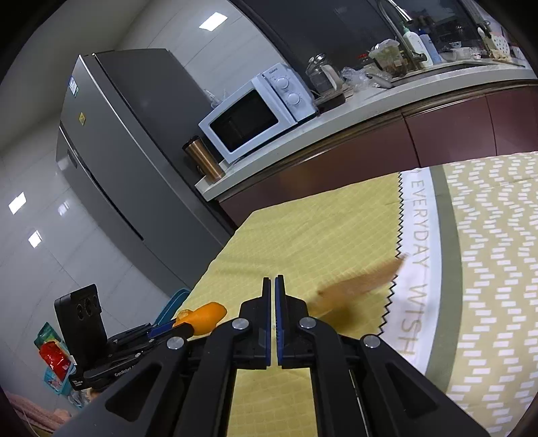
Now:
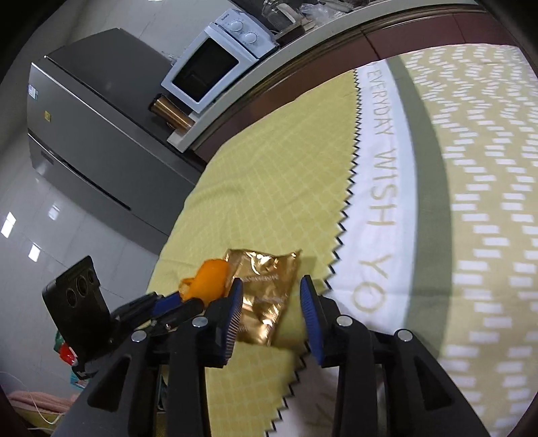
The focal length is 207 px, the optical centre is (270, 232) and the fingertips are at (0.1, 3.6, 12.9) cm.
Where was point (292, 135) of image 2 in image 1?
[332, 236]
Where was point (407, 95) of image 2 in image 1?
[445, 219]
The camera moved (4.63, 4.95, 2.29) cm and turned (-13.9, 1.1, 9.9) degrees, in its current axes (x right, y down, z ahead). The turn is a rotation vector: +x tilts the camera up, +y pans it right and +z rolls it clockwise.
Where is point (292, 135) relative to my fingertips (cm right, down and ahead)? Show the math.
In image 1: (332, 236)
Lens distortion: too large to triangulate
Estimated depth ≈ 24.1 cm
Right of the camera ≈ 2.8 cm
Down from the camera ≈ -12.2 cm
From the fingertips = (right, down, depth) - fingertips = (2.8, -12.2, 24.1) - (0.1, 3.6, 12.9) = (2.7, -15.8, 11.2) cm
Is that point where the fingertips would close? no
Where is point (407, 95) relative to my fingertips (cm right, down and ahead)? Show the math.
In image 1: (445, 219)
Lens distortion: too large to triangulate
Estimated depth ≈ 13.8 cm
Right of the camera ≈ 13.7 cm
Down from the camera ≈ -13.8 cm
From the fingertips = (right, down, depth) - fingertips = (13.7, -13.8, 13.8) - (0.1, 3.6, 12.9) = (13.6, -17.4, 0.9) cm
Is that point where the fingertips would close? no
